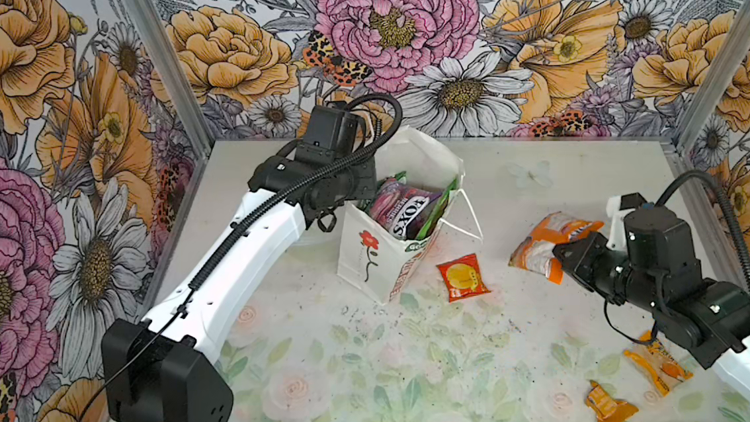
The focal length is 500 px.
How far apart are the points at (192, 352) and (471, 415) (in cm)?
54.8
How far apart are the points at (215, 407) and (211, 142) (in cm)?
90.0
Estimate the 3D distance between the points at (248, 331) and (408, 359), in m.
0.301
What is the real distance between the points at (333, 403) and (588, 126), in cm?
87.0
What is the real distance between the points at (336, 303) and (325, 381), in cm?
14.8
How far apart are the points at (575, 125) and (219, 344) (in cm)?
102.3
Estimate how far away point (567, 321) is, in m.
0.944
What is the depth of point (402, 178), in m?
0.971
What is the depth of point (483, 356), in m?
0.897
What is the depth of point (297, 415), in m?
0.828
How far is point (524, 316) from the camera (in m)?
0.942
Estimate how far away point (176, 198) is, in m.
1.136
